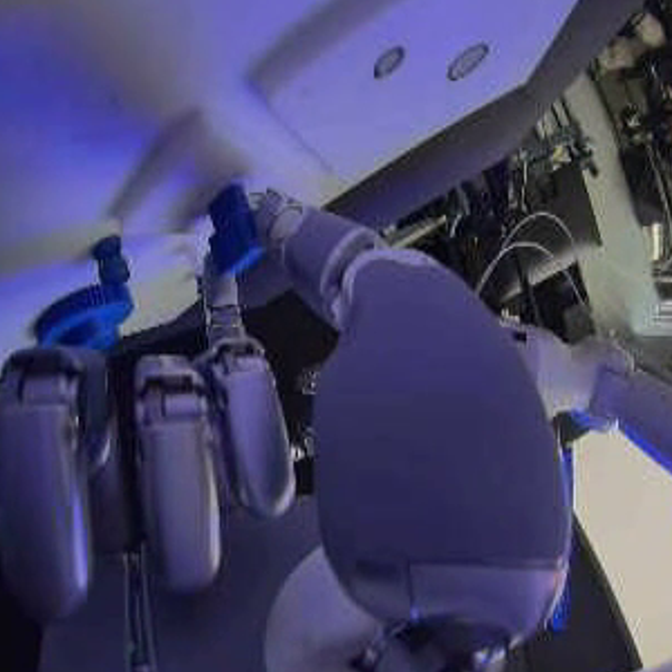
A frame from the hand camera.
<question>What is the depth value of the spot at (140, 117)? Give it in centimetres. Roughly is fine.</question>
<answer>6 centimetres</answer>
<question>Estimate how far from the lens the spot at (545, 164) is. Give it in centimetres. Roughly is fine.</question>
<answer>115 centimetres</answer>
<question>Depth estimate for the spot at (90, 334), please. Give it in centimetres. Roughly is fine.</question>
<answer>13 centimetres</answer>
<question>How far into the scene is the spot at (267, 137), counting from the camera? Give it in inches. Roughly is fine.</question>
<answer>4 inches</answer>
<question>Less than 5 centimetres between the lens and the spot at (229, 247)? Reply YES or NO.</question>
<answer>NO</answer>
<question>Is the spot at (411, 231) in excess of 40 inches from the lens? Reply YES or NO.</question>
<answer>YES</answer>
